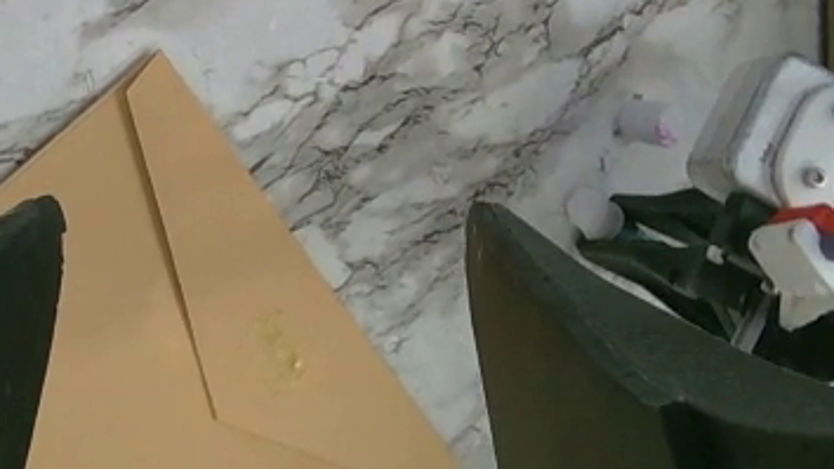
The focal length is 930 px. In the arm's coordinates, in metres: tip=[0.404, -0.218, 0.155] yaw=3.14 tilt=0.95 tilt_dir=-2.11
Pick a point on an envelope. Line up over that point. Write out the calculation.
Envelope: pixel (227, 430)
Where the gripper would land: (3, 134)
Offset right in the picture ≈ 0.072 m
Offset up in the picture ≈ -0.107 m
Picture right, in the arm's axes = (cos(yaw), sin(yaw)) = (cos(3.14), sin(3.14)) = (-1.000, 0.002)
Picture up, in the arm's axes = (-sin(yaw), cos(yaw)) = (-0.002, -1.000)
Move = offset right × picture right + offset up × picture up = 0.072 × (-1.000, 0.002) + (-0.107) × (-0.002, -1.000) = (-0.072, 0.107) m
Target = tip + move = (0.404, -0.218) + (-0.072, 0.107) = (0.332, -0.111) m
Distance to move = √((-0.072)² + 0.107²) = 0.129 m
Lined up before moving (within 0.02 m)? 0.129 ≥ 0.02, so no
